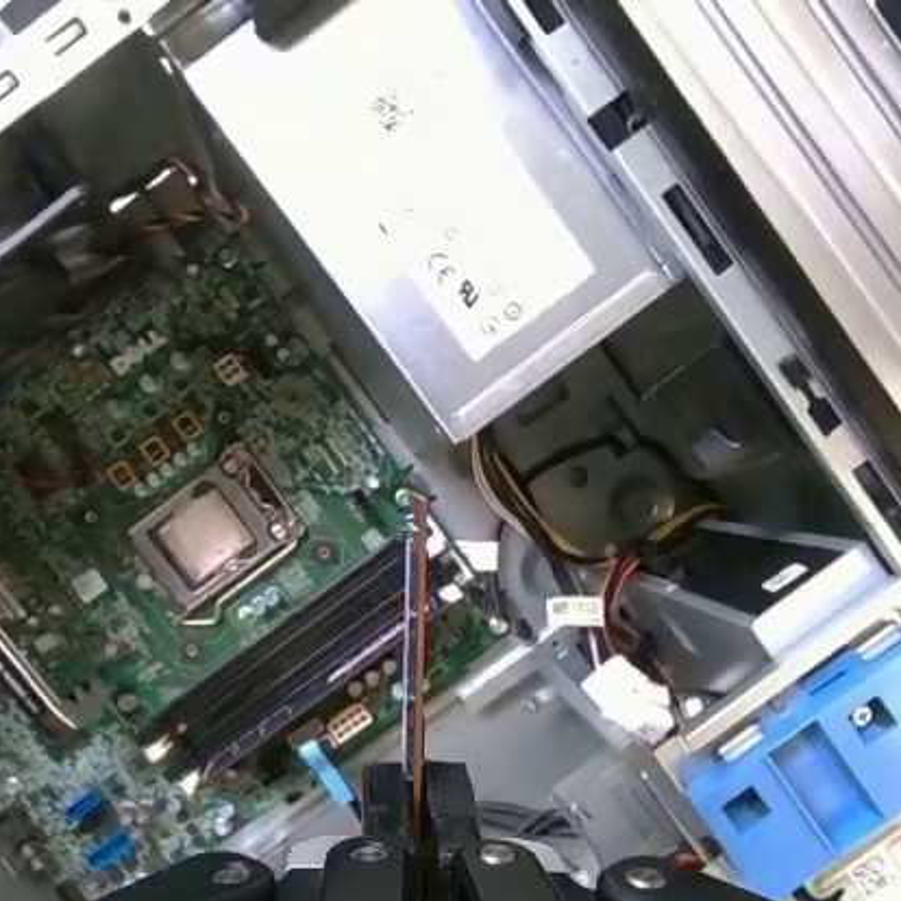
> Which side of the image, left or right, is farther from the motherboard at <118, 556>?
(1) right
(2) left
(1) right
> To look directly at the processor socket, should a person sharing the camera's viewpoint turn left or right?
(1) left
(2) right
(1) left
